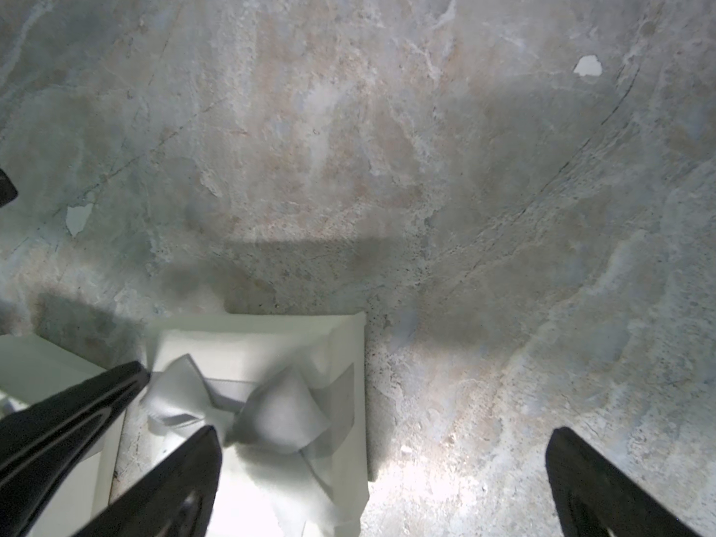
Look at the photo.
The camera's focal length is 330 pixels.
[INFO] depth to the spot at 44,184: 19.7 centimeters.
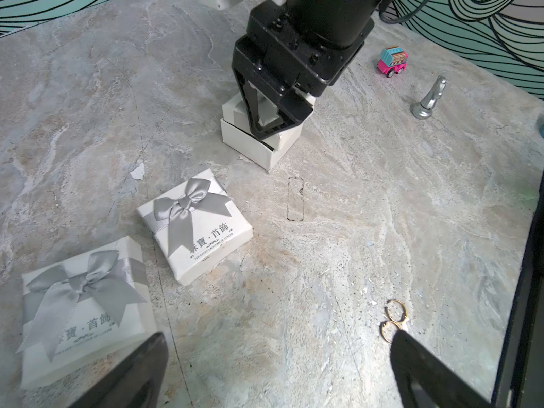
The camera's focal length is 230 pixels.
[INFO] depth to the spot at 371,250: 24.5 centimeters.
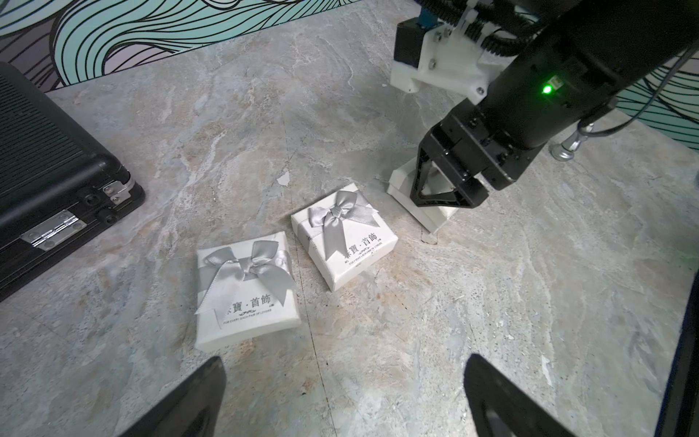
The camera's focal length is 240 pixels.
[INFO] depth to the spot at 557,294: 25.7 centimeters.
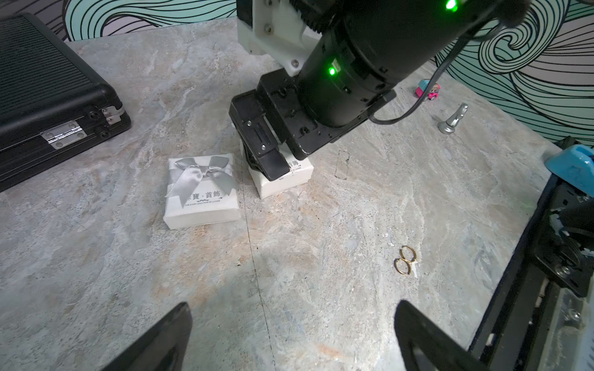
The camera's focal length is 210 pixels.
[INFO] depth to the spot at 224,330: 20.0 centimeters.
